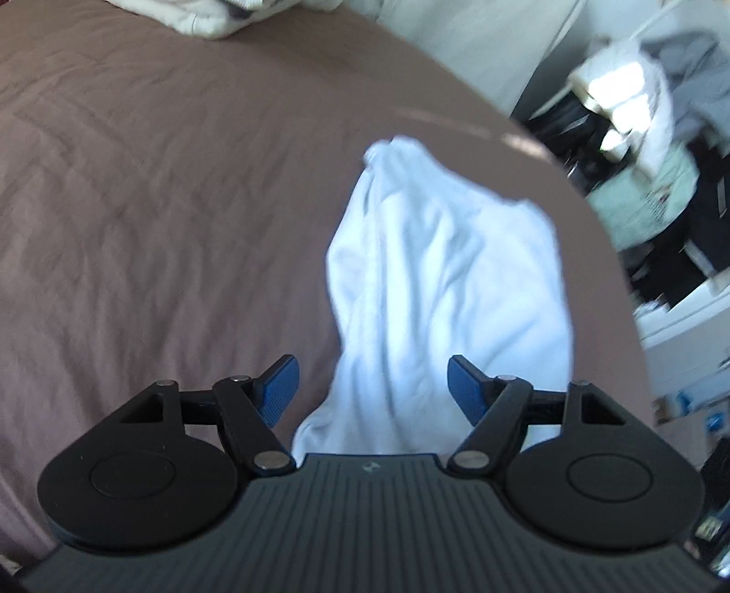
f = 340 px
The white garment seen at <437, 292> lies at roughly 266 mm from the camera.
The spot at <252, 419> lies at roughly 76 mm from the camera.
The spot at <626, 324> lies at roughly 627 mm from the camera.
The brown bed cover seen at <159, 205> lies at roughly 179 mm from the camera.
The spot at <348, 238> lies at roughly 242 mm from the camera.
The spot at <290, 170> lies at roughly 250 mm from the camera.
